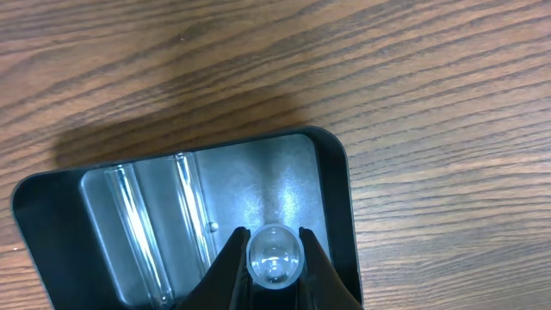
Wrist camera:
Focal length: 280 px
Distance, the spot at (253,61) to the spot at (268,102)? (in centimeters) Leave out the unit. 2.8
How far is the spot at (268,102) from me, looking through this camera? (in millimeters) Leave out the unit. 186
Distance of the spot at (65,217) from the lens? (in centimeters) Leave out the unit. 18.0
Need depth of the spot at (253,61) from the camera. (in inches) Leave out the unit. 7.1
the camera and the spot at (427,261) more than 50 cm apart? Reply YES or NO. NO
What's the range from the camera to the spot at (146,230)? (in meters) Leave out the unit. 0.201
